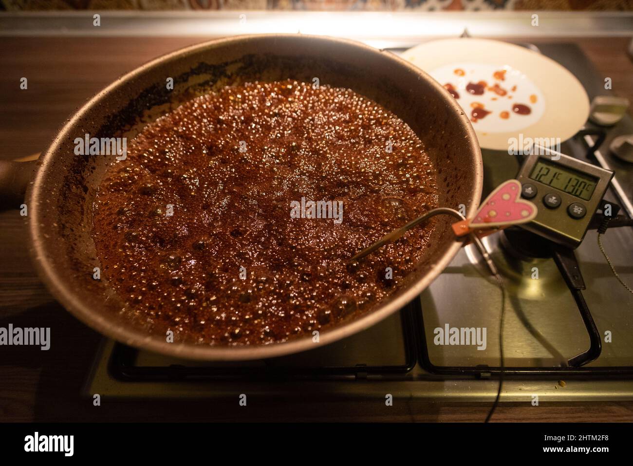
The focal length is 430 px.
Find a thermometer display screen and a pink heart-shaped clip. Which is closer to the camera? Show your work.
Thermometer display screen: at (564, 178), depth ≈ 31.7 cm
Pink heart-shaped clip: at (499, 210), depth ≈ 23.4 cm
Comparison: 23.4 < 31.7
Closer to the camera: pink heart-shaped clip
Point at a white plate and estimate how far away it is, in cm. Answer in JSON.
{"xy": [509, 92], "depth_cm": 45.3}
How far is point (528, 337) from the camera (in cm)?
32.0
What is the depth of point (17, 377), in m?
0.310
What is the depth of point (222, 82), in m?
0.370
